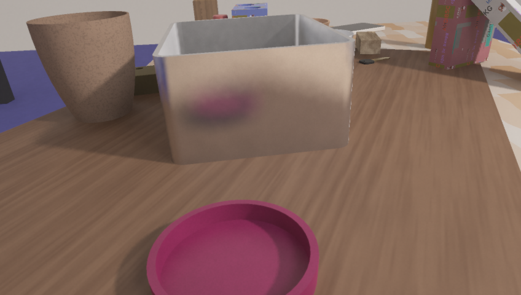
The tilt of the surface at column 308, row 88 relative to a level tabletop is 90 degrees.
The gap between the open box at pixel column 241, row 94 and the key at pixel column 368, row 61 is 12.8 centimetres.
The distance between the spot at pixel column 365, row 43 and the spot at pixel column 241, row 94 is 36.2 centimetres.
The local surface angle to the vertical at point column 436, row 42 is 0 degrees.
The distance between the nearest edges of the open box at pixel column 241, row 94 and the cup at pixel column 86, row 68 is 3.6 centimetres.
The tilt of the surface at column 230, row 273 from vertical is 90 degrees.
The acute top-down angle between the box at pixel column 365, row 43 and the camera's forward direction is 9 degrees.
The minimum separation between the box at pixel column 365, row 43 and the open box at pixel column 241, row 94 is 17.7 centimetres.
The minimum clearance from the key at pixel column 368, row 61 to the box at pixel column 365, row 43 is 2.8 centimetres.
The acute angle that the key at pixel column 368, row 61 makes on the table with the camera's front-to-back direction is 69 degrees.
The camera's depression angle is 27 degrees.
